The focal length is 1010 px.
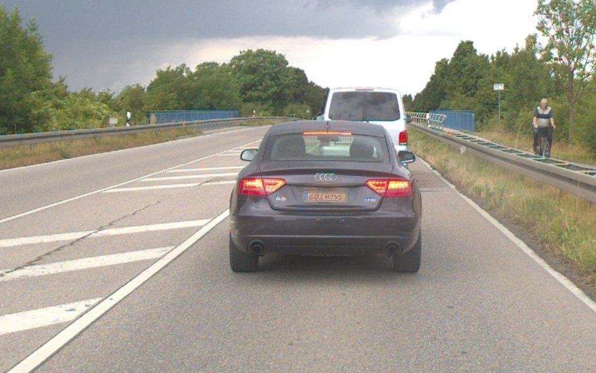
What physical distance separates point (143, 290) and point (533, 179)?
10.6 metres

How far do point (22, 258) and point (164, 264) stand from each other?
1536mm

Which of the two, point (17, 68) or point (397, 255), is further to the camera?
point (17, 68)

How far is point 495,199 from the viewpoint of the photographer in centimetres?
1618

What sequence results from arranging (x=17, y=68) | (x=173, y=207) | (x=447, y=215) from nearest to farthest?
(x=447, y=215)
(x=173, y=207)
(x=17, y=68)

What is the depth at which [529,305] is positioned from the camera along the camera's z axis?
315 inches

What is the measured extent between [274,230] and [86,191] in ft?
36.6

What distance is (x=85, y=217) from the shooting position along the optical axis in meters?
14.6

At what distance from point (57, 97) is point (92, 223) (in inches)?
1386

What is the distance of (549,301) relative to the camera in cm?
809

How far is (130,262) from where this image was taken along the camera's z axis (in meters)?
10.4

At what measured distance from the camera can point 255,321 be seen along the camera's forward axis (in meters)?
7.83

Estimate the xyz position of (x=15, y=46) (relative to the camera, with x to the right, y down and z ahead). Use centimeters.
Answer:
(-1034, -494, 3786)

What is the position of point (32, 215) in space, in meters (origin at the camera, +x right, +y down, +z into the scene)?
(-3.79, 0.38, 14.92)

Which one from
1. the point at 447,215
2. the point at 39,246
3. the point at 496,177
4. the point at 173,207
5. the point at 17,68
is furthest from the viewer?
the point at 17,68

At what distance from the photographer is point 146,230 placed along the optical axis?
42.9ft

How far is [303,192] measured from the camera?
8.82m

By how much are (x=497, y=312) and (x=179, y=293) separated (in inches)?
106

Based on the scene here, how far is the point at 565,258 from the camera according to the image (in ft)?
34.0

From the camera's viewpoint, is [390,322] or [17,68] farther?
[17,68]

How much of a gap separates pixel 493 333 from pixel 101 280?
12.7ft

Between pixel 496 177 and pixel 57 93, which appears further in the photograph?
pixel 57 93

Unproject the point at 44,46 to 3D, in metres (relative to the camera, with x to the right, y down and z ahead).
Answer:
(-9.51, -5.03, 38.67)
